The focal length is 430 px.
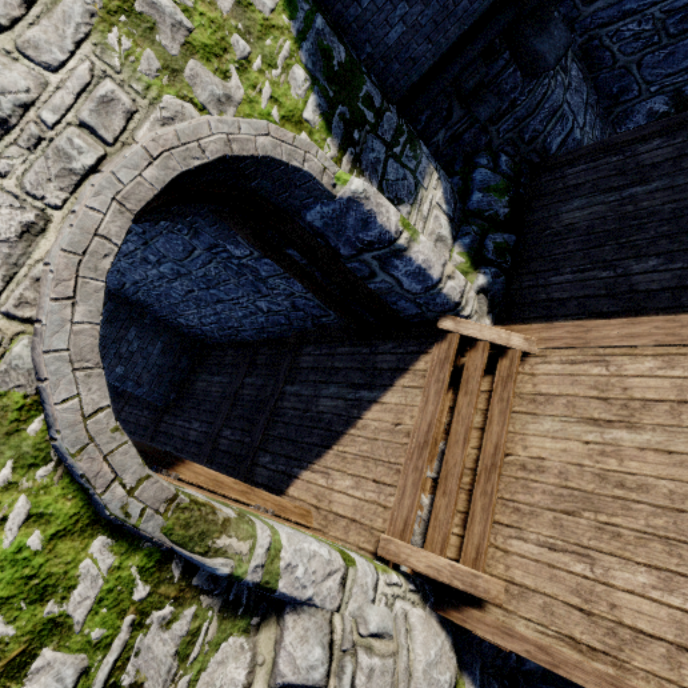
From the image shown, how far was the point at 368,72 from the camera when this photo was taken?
15.4ft

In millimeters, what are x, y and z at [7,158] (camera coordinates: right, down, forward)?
(-1905, -1051, 2212)

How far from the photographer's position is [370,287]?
5.23 meters

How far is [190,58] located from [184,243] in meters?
3.52

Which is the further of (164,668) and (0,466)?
(164,668)

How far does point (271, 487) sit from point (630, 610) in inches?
156

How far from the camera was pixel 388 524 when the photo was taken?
14.8ft

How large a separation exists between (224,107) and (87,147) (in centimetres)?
117

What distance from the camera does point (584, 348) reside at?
4679mm

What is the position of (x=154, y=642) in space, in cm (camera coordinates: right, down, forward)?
(-122, 188, 277)

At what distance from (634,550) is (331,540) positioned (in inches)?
104

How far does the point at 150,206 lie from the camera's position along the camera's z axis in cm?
334

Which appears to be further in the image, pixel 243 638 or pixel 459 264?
pixel 459 264

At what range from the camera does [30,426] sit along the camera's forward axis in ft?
7.54

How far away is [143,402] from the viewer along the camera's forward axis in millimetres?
11884

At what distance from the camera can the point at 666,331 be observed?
13.9ft

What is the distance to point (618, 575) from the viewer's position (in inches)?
145

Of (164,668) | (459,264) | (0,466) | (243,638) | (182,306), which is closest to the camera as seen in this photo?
(0,466)

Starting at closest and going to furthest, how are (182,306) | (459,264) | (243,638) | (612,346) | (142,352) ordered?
(243,638) < (612,346) < (459,264) < (182,306) < (142,352)

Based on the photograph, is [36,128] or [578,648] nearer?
[36,128]

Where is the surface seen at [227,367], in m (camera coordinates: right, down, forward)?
(-2.69, 0.51, 9.64)

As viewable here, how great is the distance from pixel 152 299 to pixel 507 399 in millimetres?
7571

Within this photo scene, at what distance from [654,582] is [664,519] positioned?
0.47 metres
